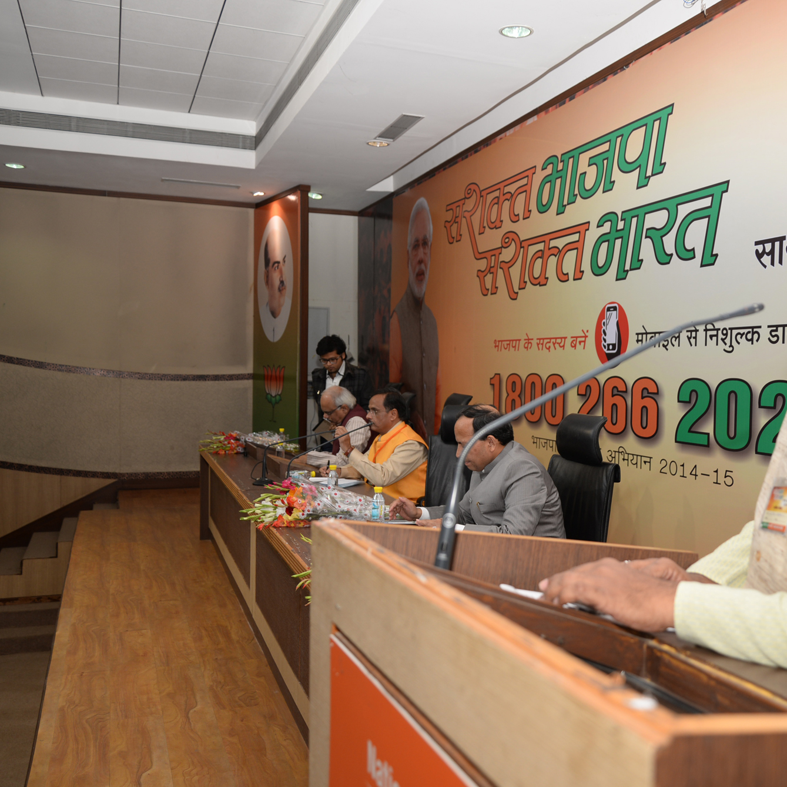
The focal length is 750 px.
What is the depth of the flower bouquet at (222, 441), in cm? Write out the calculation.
Endpoints: (200, 443), (244, 443)
Physical size: about 34.0 cm
Apparent size = 244 - 200 = 44 px
Depth = focal length * physical size / apparent size = 750 * 34.0 / 44 = 579.5 cm
